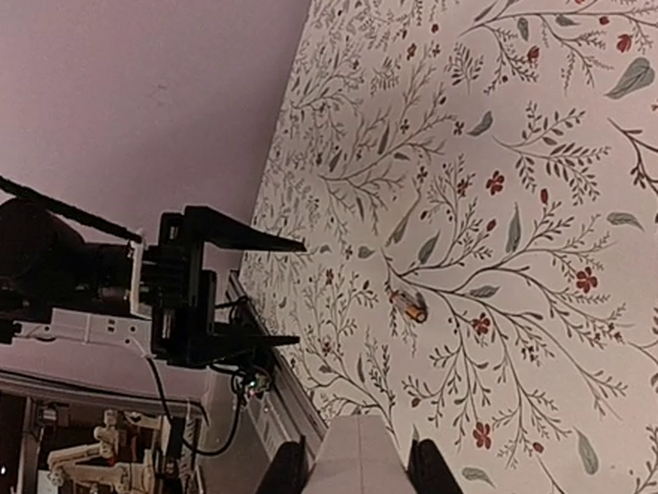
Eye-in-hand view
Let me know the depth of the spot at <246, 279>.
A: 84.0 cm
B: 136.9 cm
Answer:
A: 84.0 cm
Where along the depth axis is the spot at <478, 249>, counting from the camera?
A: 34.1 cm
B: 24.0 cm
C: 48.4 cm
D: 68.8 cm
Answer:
A: 34.1 cm
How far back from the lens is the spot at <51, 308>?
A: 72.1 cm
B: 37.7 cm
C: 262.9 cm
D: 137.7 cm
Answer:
B: 37.7 cm
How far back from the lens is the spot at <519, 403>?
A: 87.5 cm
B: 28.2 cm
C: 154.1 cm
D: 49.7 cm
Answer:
B: 28.2 cm
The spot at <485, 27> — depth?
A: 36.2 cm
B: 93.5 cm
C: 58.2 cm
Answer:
A: 36.2 cm
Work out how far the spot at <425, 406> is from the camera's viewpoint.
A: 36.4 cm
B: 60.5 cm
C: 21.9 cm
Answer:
A: 36.4 cm
